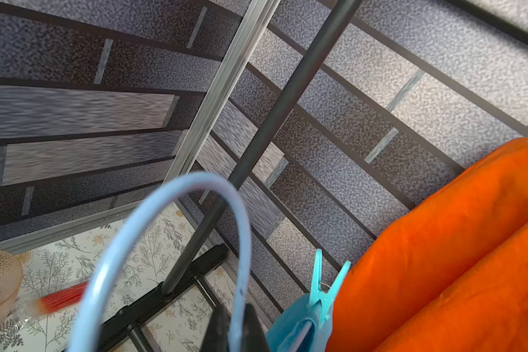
Is the orange t-shirt at x=476, y=312 less than 50 cm from the gripper's fingertips? Write 1 for yes and 0 for no. 1
